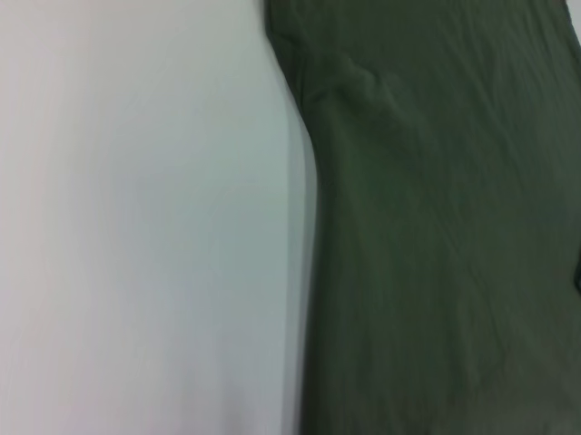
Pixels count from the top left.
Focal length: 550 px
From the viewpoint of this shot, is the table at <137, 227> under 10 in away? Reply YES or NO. YES
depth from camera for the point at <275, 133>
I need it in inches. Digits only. 10.5
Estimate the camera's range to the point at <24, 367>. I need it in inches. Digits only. 6.4
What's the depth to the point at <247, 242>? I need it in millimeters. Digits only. 233
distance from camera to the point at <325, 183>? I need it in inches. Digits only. 11.0
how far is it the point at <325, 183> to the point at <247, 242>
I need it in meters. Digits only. 0.065
